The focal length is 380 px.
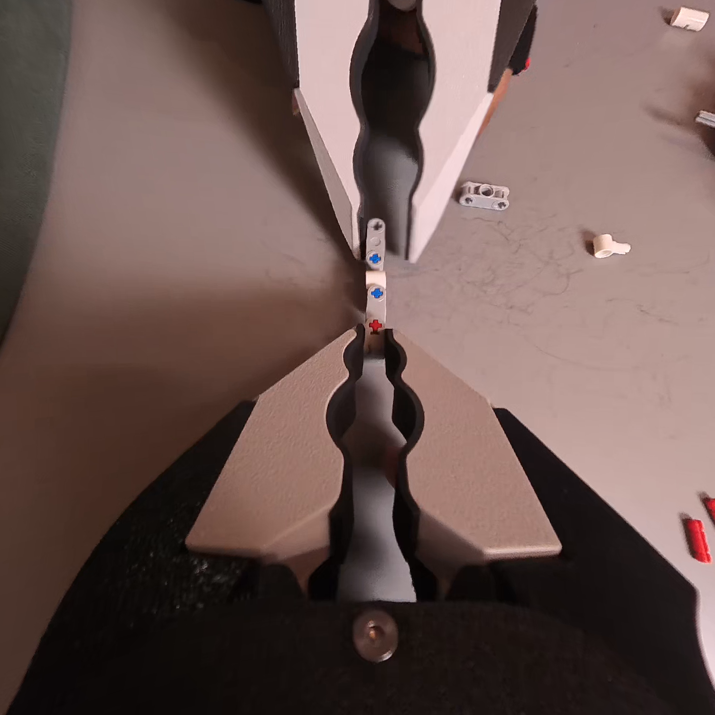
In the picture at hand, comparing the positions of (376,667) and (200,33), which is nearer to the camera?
(376,667)

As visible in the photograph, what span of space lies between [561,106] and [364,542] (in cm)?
23.6

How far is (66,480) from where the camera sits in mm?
151

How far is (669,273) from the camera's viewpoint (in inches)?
6.87

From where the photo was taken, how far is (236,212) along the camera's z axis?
18.3 centimetres

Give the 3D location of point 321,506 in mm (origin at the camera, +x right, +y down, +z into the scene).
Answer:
(-6, 28, 70)

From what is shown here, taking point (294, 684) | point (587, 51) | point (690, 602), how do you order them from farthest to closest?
point (587, 51), point (690, 602), point (294, 684)

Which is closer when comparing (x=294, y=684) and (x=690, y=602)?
(x=294, y=684)

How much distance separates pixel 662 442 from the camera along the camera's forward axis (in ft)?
0.504

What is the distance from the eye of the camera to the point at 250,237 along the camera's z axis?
17.9cm

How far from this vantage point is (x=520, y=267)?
176 mm

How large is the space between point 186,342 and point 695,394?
0.728 ft

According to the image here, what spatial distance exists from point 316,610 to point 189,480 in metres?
0.038

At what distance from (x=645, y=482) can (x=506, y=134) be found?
0.177 metres

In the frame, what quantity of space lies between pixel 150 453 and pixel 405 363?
0.110 meters

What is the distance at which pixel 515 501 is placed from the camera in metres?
0.069

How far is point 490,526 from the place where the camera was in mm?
65

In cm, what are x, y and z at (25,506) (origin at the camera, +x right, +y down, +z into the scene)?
(-12.3, 5.6, 14.9)

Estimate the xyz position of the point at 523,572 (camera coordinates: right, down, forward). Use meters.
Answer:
(0.026, 0.034, 0.058)

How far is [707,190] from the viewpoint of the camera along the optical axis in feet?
0.612

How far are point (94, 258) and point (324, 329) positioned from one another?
10.6 cm

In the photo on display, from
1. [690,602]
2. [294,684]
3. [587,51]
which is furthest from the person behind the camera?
[587,51]
